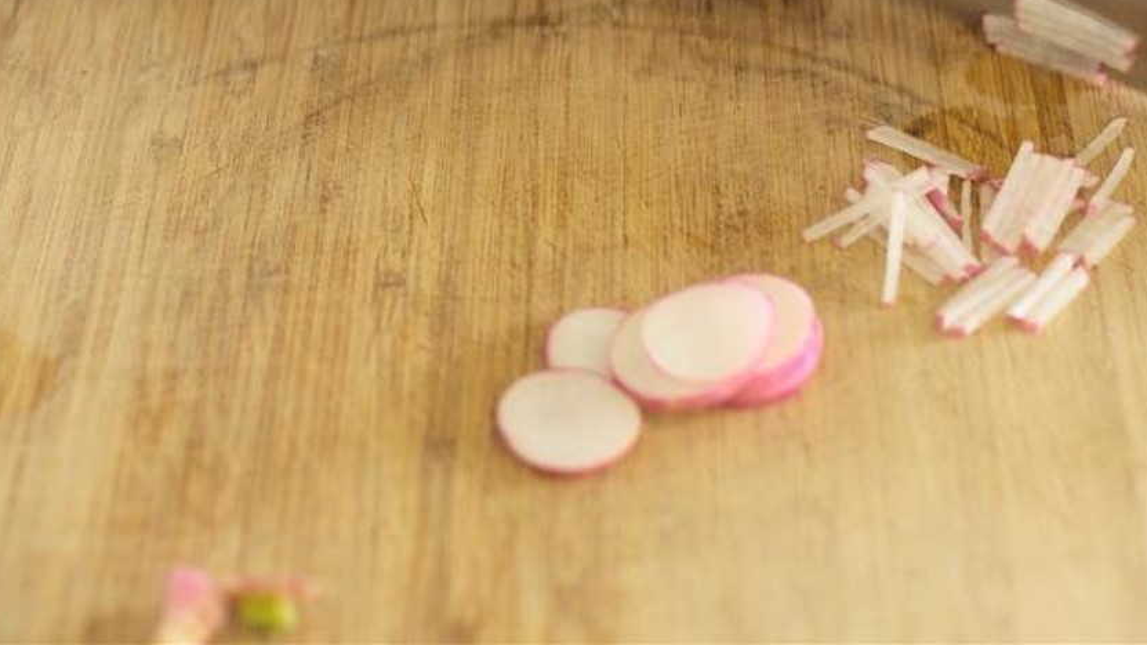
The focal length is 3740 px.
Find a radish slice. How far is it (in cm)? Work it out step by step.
Location: (567, 421)
Opposite edges: (496, 415), (641, 427)
Size in the image = √((641 − 496)² + (427 − 415)²) = 145 px
Actual size ≈ 3.2 cm
Depth = focal length × actual size / size in the image = 3740 × 3.2 / 145 = 82.5 cm
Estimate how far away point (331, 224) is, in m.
0.882
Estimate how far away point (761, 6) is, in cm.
95.4
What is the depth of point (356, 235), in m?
0.879
